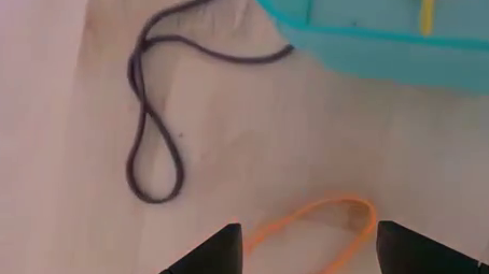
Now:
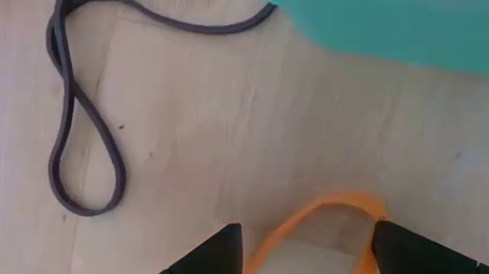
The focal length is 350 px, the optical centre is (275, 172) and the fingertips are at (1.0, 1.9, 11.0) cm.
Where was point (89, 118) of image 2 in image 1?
[157, 128]
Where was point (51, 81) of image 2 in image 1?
[128, 101]
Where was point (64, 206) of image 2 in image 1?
[135, 195]
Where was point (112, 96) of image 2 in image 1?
[174, 112]
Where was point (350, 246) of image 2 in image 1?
[355, 226]
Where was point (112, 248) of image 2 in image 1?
[172, 228]
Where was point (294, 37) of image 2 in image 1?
[313, 64]
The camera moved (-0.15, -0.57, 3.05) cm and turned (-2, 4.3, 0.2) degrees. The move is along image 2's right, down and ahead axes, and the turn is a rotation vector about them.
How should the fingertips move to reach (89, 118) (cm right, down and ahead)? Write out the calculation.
Match in image 1: (157, 128)
Lens distortion: small
With the camera's turn undone = (157, 128) rotated by (2, -4.3, -0.2) degrees = (126, 115)
Disparity in x = 126 − 89 = 37 px
Pixels from centre = 126 − 275 = -149 px
Depth = (focal length × move right − pixels from centre × move ahead) ÷ disparity = (350 × (-0.15) − (-149) × 3.05) ÷ 37 = (-52.5 − (-454.45)) ÷ 37 = 401.95 ÷ 37 = 10.9 cm
Right of the camera = (x − centre x) × depth ÷ focal length = (89 − 275) × 10.9 ÷ 350 = -5.8 cm
Down from the camera = (y − centre y) × depth ÷ focal length = (118 − 172) × 10.9 ÷ 350 = -1.7 cm
Offset = (right, down, depth) − fingertips = (-5.8, -1.7, 10.9) − (1.0, 1.9, 11.0) = (-6.8, -3.6, -0.1) cm
Between the fingers? no
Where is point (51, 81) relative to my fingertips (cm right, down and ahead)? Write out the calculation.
Match in image 1: (128, 101)
Lens distortion: small
With the camera's turn undone = (128, 101) rotated by (2, -4.3, -0.2) degrees = (94, 86)
Disparity in x = 94 − 51 = 43 px
Pixels from centre = 94 − 275 = -181 px
Depth = (focal length × move right − pixels from centre × move ahead) ÷ disparity = (350 × (-0.15) − (-181) × 3.05) ÷ 43 = (-52.5 − (-552.05)) ÷ 43 = 499.55 ÷ 43 = 11.6 cm
Right of the camera = (x − centre x) × depth ÷ focal length = (51 − 275) × 11.6 ÷ 350 = -7.4 cm
Down from the camera = (y − centre y) × depth ÷ focal length = (81 − 172) × 11.6 ÷ 350 = -3.0 cm
Offset = (right, down, depth) − fingertips = (-7.4, -3.0, 11.6) − (1.0, 1.9, 11.0) = (-8.4, -4.9, 0.6) cm
Between the fingers? no
